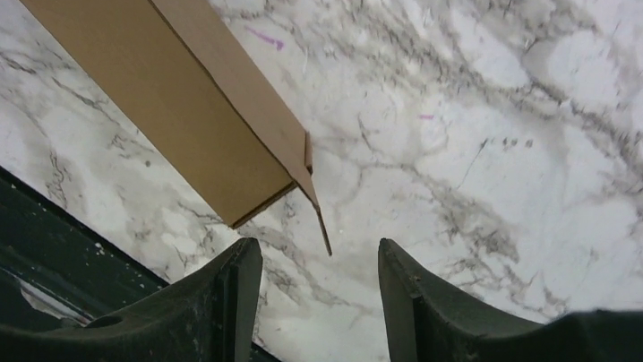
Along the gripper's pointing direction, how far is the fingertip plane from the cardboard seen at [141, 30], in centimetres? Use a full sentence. Depth-wise, along the approach, the cardboard seen at [141, 30] lies in front of the fingers by 7.3 cm.
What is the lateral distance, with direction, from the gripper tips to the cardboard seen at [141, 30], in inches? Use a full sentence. The lateral move that lines the hand up with the cardboard seen at [141, 30] is 2.9 in left.
